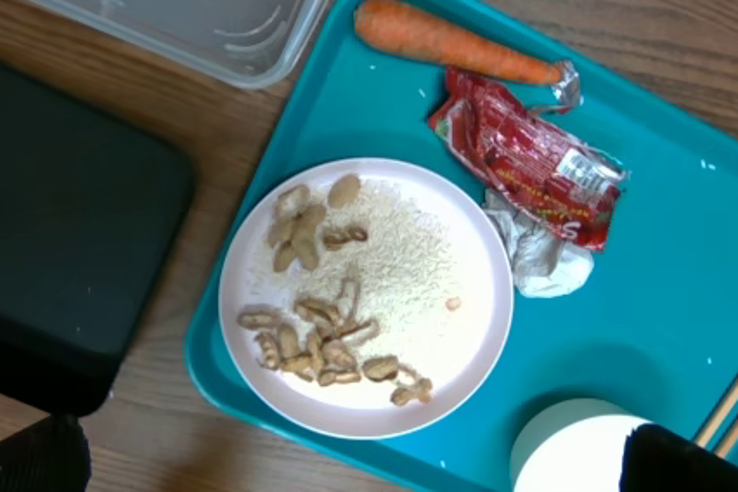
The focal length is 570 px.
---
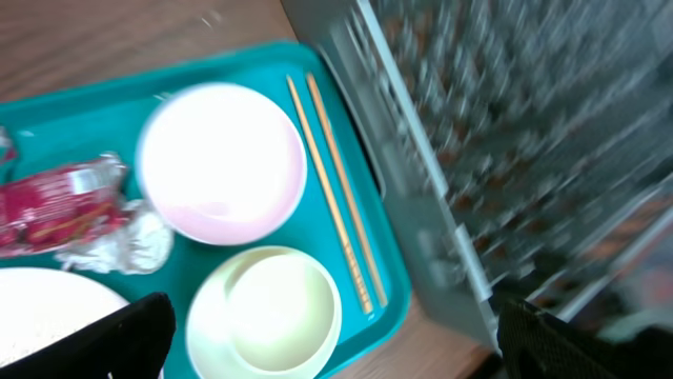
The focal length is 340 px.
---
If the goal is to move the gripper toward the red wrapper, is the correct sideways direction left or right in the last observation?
left
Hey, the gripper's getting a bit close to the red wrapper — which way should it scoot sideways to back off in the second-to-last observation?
left
